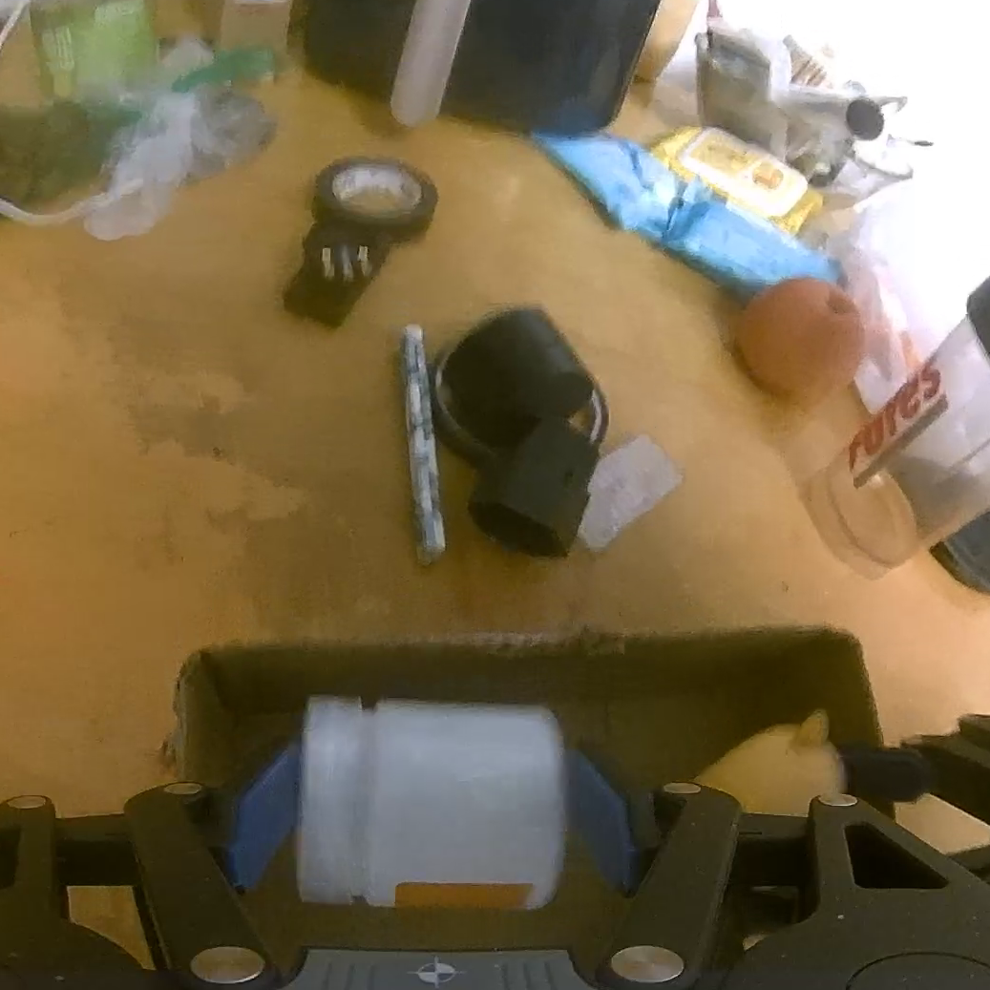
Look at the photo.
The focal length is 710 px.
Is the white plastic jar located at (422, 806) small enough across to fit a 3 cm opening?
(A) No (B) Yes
A
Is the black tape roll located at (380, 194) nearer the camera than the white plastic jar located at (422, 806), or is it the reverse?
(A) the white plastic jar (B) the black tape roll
A
